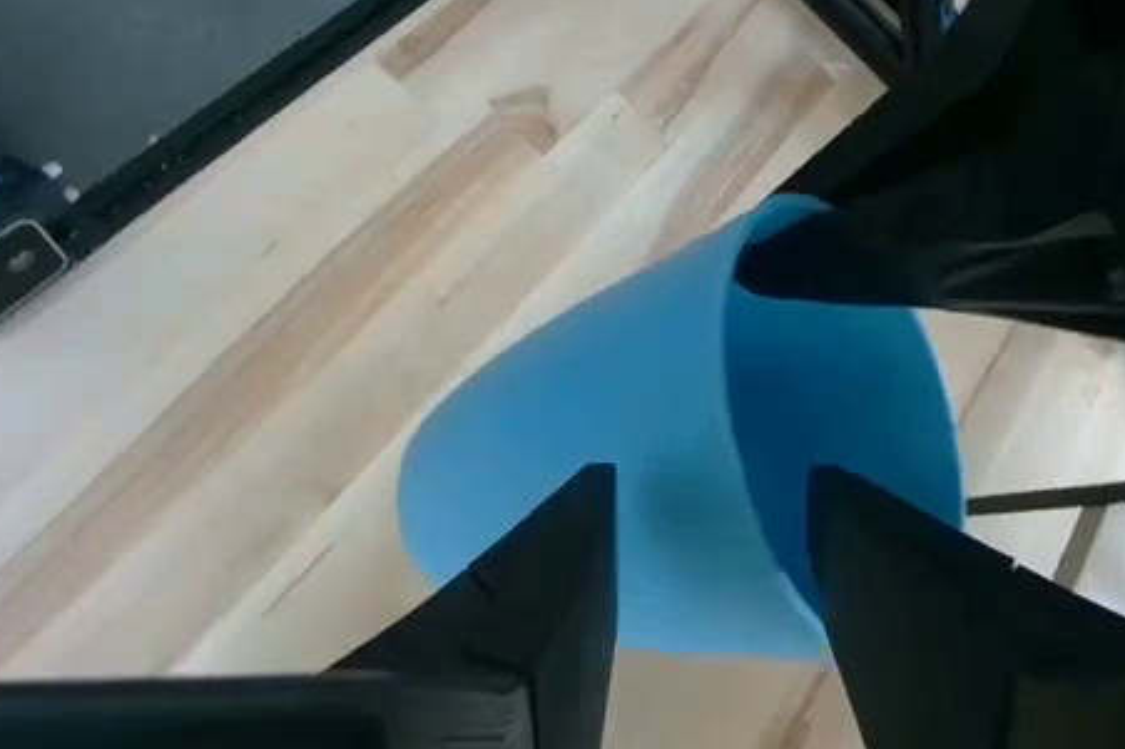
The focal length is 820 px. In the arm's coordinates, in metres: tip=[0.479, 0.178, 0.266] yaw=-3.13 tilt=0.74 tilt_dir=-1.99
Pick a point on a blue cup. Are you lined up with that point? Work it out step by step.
Blue cup: pixel (713, 386)
Where the gripper would land, going straight down: (734, 498)
Offset right in the picture ≈ -0.005 m
Offset up in the picture ≈ 0.014 m
Picture right, in the arm's axes = (cos(yaw), sin(yaw)) = (cos(-3.13), sin(-3.13)) = (-1.000, -0.012)
Picture up, in the arm's axes = (-sin(yaw), cos(yaw)) = (0.012, -1.000)
Move = offset right * picture right + offset up * picture up = -0.005 * (-1.000, -0.012) + 0.014 * (0.012, -1.000) = (0.005, -0.014) m
New position = tip + move = (0.479, 0.178) + (0.005, -0.014) = (0.484, 0.164) m
Distance to move = sqrt(0.005^2 + (-0.014)^2) = 0.015 m
Lined up (within 0.02 m)? 0.015 < 0.02, so yes
